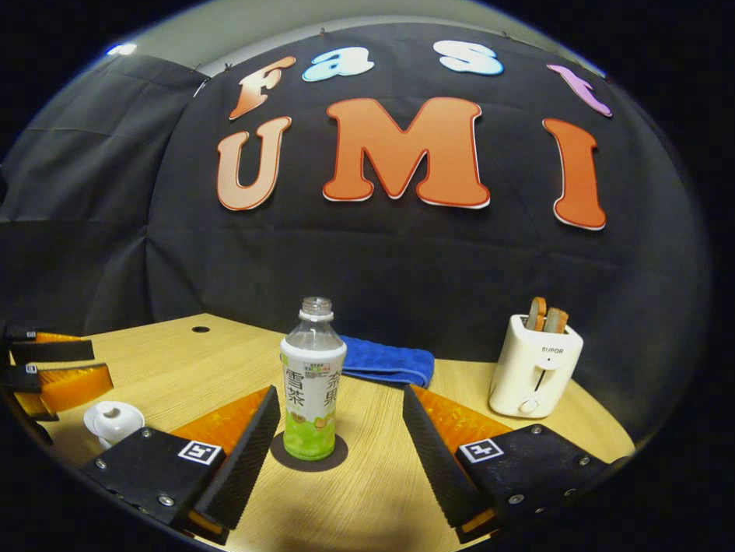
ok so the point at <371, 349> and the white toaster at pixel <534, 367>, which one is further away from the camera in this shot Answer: the point at <371, 349>
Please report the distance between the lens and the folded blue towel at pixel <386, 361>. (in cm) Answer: 43.6 cm
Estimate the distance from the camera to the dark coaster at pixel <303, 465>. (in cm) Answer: 18.9 cm
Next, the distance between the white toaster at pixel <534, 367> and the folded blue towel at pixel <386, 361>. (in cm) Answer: 26.4 cm
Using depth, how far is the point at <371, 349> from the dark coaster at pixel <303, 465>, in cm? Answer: 31.8 cm
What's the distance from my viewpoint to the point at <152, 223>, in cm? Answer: 66.3 cm
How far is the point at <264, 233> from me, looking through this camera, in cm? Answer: 57.9 cm
